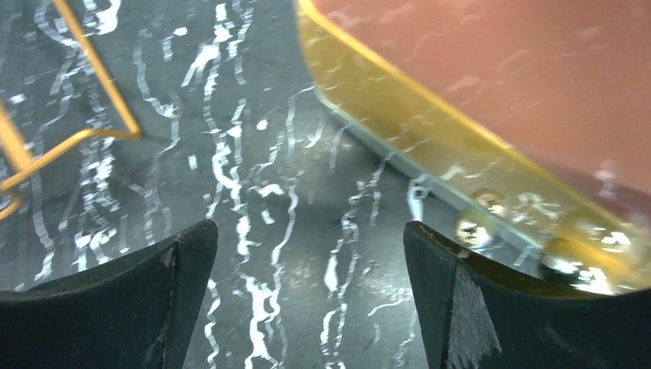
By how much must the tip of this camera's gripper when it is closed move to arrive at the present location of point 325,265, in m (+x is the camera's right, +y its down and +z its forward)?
(0.008, 0.040, 0.100)

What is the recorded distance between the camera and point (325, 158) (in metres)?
0.243

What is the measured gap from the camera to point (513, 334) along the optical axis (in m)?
0.065

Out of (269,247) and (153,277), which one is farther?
(269,247)

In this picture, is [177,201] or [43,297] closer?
[43,297]

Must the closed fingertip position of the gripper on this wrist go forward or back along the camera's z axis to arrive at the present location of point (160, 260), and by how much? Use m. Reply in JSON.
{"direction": "back", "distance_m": 0.052}

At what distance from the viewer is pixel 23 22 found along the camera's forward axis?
0.245 metres

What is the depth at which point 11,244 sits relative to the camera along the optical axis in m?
0.259

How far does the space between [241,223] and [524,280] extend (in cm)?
20.3

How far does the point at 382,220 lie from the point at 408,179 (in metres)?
0.035

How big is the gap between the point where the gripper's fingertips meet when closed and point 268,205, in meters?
0.104

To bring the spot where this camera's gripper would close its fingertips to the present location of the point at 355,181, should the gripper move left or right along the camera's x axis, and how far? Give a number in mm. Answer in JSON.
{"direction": "right", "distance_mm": 30}

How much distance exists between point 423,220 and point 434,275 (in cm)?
13.9

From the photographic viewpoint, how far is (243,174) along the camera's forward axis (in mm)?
247

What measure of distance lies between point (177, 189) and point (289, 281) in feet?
0.357

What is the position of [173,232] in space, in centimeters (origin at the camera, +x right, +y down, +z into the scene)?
(-11.6, 3.4, 25.2)

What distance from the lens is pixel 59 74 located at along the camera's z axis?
0.247 meters

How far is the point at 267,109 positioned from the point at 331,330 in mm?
172

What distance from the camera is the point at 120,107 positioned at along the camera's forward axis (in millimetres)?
247

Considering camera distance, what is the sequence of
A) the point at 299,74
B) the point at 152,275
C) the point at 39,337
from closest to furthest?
the point at 39,337 < the point at 152,275 < the point at 299,74

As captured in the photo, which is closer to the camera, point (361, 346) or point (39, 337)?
point (39, 337)

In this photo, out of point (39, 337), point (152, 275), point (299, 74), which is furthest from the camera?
point (299, 74)

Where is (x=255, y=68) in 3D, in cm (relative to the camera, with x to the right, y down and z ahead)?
(-5.1, -8.6, 24.0)

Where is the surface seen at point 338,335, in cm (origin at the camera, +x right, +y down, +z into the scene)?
(1.0, 11.2, 25.3)

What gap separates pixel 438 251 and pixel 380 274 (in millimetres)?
150

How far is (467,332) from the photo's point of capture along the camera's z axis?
8.6 centimetres

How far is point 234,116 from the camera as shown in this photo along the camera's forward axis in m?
0.244
